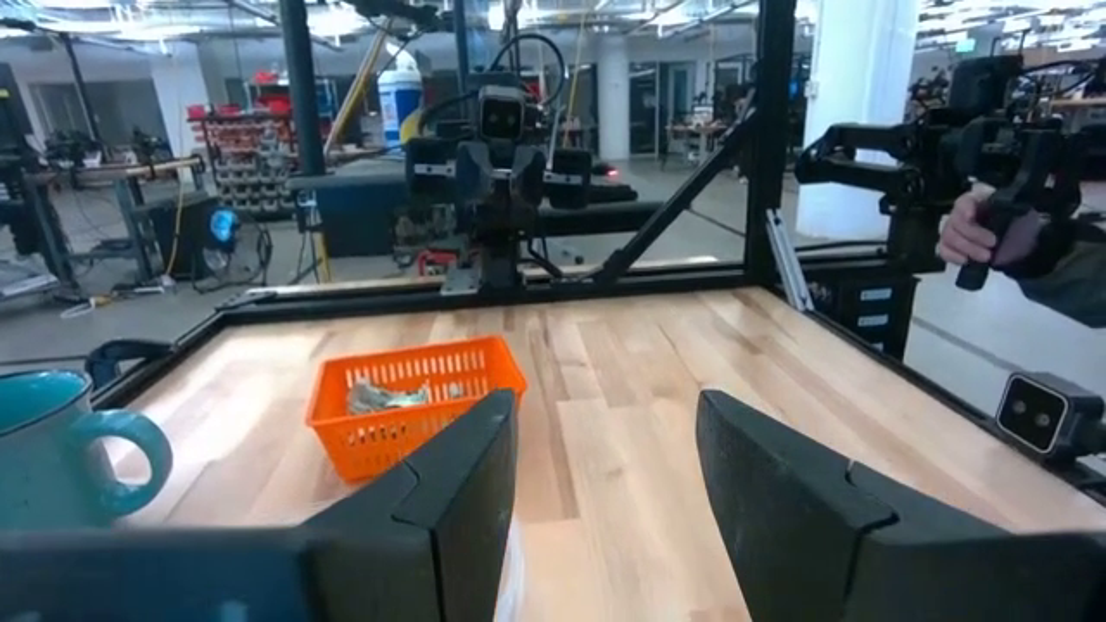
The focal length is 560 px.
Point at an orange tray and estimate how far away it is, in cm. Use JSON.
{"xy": [467, 368], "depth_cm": 48.7}
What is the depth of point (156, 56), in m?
3.551
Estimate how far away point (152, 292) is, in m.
3.256
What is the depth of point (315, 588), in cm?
3.6
